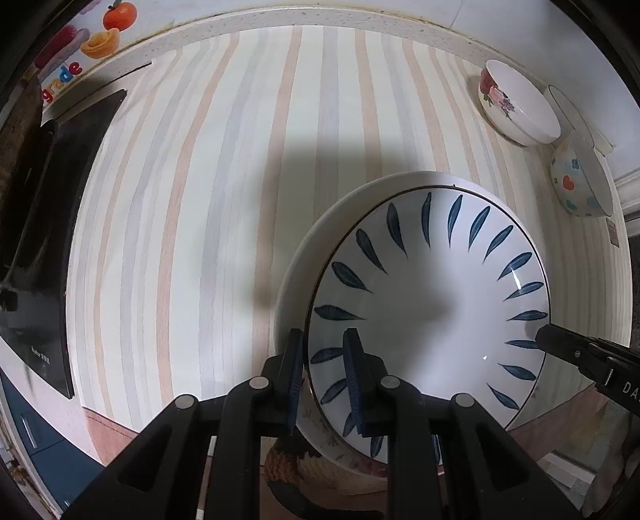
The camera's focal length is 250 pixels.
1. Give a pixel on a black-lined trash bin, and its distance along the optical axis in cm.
Not in this picture
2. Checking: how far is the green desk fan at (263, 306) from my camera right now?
Not in the image
3. Point to the striped counter.
(224, 199)
4. At which pixel can you see the larger plain white plate, and how far away, in cm?
(312, 248), 12.1 cm
